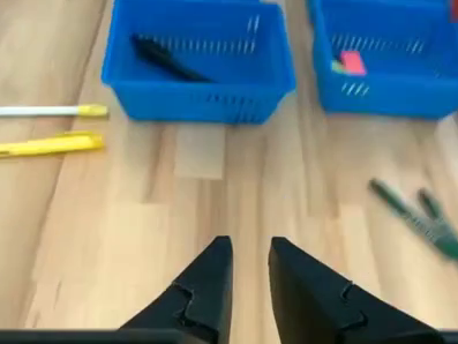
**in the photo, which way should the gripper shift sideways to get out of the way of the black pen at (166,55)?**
right

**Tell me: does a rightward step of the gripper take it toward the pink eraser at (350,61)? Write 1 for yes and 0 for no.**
1

